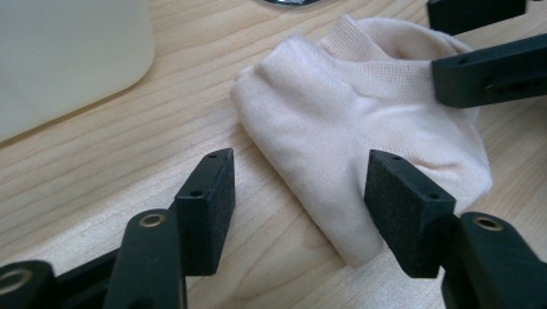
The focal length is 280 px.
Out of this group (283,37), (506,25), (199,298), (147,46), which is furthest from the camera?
(506,25)

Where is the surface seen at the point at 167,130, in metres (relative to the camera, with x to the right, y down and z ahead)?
(-0.046, -0.010, 0.121)

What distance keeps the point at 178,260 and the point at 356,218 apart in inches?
2.25

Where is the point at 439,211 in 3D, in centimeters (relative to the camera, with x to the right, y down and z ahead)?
(3.8, 1.3, 6.4)

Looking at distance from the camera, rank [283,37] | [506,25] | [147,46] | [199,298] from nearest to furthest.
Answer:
[199,298] → [147,46] → [283,37] → [506,25]

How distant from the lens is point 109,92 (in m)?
0.118

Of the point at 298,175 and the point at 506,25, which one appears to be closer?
the point at 298,175

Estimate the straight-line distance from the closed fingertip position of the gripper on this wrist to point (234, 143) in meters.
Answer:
0.031

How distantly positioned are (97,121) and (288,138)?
8.2cm

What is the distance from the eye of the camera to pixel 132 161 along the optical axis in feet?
0.368

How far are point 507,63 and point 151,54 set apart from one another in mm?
143

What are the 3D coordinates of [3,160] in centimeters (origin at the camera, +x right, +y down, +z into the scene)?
(-10.2, 0.2, 10.5)

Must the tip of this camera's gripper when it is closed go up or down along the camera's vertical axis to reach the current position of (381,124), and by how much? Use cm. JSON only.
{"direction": "up", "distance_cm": 1.9}

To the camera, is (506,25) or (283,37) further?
(506,25)

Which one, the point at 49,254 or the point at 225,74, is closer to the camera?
the point at 49,254

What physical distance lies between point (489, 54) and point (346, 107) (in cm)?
5.3

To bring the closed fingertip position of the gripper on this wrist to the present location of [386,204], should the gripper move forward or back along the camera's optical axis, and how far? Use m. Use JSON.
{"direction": "back", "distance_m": 0.034}

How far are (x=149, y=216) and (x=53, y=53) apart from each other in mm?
69

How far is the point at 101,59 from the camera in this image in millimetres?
104

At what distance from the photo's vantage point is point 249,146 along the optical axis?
4.81 inches

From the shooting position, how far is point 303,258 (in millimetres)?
103

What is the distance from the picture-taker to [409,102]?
11.4 cm

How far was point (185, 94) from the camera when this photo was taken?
131 mm

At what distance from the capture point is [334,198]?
0.092m

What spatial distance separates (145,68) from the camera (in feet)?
0.410

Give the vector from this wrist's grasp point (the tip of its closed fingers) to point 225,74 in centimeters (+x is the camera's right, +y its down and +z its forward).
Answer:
(-3.4, -4.8, 2.6)

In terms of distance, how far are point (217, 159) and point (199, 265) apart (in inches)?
1.23
